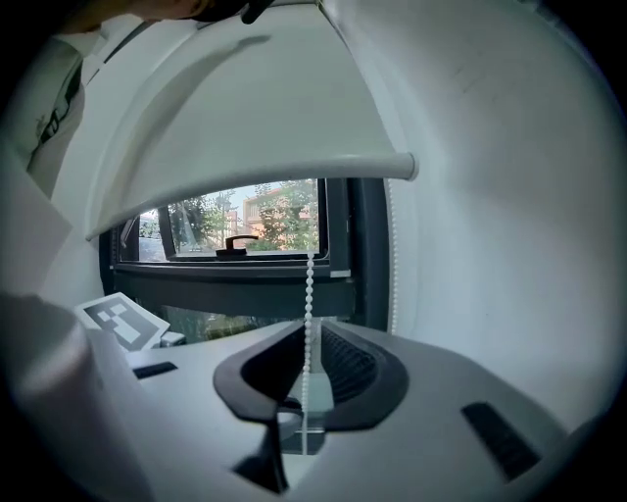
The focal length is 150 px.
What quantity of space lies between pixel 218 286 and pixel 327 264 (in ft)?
0.677

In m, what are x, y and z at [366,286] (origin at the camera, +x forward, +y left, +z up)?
(0.193, -0.073, -0.054)

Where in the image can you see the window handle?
[232, 252]

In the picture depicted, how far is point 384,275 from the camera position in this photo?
0.626 ft

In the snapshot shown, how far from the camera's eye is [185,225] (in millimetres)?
478

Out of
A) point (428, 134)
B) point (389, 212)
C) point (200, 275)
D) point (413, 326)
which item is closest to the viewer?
point (428, 134)

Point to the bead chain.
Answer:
(310, 289)

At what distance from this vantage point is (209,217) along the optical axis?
0.471 meters

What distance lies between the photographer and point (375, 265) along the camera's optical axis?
191mm

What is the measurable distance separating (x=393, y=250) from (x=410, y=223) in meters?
0.048

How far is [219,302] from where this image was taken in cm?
24.5

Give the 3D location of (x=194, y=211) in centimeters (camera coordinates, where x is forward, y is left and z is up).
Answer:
(47.2, 46.1, 14.0)

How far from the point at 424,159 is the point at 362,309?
8.02 inches

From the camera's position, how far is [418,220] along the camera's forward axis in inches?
5.28

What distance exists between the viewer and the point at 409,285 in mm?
151

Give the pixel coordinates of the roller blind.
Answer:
(246, 109)

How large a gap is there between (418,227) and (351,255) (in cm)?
11.4

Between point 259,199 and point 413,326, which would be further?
point 259,199

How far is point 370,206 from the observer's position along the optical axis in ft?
0.633

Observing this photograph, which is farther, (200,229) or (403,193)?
(200,229)
